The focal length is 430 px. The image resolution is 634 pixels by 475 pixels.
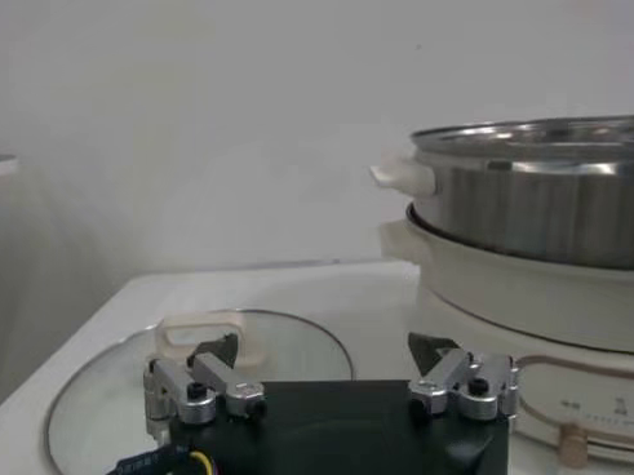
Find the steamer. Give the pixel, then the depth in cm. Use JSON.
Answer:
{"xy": [570, 194], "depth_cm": 25.7}

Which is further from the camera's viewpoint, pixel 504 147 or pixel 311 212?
pixel 311 212

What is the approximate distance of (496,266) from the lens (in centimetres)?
29.7

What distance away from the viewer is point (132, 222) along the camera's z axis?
0.698 meters

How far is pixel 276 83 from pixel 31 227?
47.7 cm

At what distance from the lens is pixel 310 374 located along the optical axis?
0.421 metres

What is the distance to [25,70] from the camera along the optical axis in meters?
0.622

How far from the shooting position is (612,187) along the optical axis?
0.810 ft

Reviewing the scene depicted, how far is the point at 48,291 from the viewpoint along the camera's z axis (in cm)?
73.1

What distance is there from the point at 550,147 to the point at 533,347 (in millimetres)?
134

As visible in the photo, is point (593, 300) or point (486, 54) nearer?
point (593, 300)

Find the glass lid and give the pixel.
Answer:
(103, 386)

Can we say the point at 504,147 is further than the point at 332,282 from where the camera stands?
No

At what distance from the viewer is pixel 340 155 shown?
66.9 centimetres

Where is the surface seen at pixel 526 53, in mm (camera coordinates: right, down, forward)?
(300, -264, 627)

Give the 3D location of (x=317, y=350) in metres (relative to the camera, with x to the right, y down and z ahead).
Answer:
(-0.001, 0.122, 0.460)

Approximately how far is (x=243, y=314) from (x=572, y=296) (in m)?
0.389

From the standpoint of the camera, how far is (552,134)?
0.482 m

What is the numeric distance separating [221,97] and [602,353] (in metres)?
0.565
